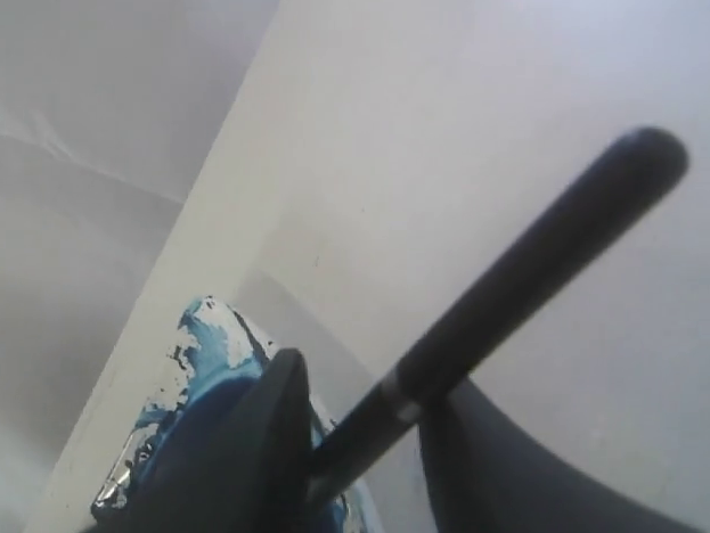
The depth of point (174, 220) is 570 millimetres.
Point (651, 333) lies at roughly 148 millimetres from the camera.
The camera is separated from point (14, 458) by 564 millimetres.
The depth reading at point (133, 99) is 519 millimetres.
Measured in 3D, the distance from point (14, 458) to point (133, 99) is 371 millimetres.
